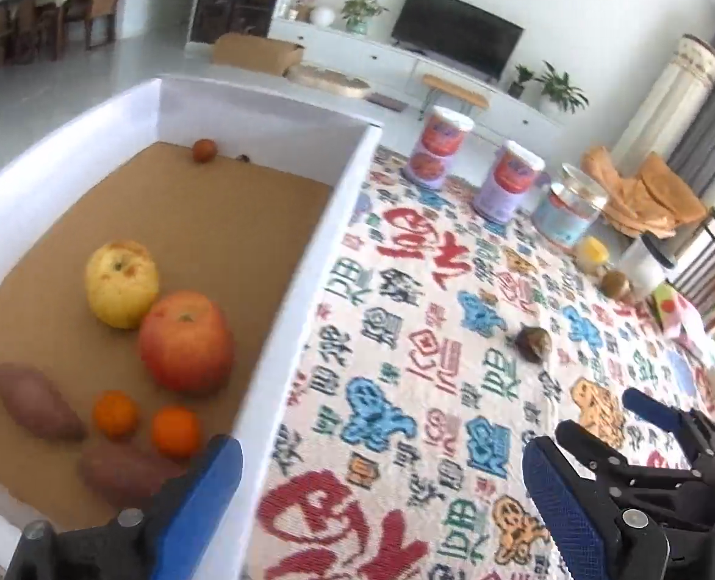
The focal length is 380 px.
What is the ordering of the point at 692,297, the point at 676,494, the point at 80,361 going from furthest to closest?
the point at 692,297, the point at 80,361, the point at 676,494

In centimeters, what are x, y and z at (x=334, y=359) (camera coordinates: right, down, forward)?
(-1.9, 5.6, 30.1)

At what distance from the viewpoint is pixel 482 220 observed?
1.758 feet

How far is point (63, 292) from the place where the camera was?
0.26 meters

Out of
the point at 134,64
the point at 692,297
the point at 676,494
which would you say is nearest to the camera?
the point at 676,494

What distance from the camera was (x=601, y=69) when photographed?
6.677 ft

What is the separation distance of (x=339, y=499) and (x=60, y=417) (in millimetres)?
198

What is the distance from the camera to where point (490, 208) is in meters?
0.53

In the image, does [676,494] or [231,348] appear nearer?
[676,494]

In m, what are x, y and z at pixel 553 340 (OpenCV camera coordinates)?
(0.230, 0.056, 0.399)

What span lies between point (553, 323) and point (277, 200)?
0.36 meters

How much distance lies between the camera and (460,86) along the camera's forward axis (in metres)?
2.38

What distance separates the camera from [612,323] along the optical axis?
1.558 ft

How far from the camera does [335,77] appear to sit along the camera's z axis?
2.42 m

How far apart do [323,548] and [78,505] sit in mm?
165

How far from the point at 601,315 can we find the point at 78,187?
0.71 metres

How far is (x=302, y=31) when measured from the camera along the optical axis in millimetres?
2384

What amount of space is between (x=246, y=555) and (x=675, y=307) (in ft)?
2.39

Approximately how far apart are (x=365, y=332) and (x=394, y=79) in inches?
106.18

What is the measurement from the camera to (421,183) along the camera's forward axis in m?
0.55

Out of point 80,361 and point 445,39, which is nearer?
point 80,361

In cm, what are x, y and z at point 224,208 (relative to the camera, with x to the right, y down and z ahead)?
(-14.4, -9.1, 38.7)

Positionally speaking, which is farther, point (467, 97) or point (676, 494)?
point (467, 97)
